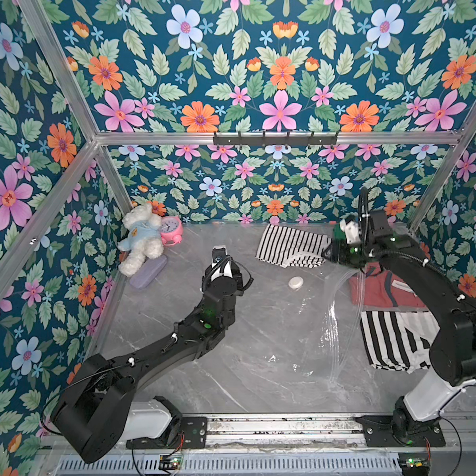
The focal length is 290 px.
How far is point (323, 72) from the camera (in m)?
0.81
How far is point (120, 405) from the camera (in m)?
0.41
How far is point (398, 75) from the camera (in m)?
0.81
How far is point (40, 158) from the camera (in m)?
0.75
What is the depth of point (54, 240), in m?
0.81
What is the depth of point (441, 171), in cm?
103.4
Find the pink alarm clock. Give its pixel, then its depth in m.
(171, 226), 1.186 m
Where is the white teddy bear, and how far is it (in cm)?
(143, 238), 107.8 cm
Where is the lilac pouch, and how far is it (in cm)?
(151, 266), 105.2 cm
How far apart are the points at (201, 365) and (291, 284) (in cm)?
39.8
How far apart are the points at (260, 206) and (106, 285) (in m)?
0.66
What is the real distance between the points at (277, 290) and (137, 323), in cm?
47.9
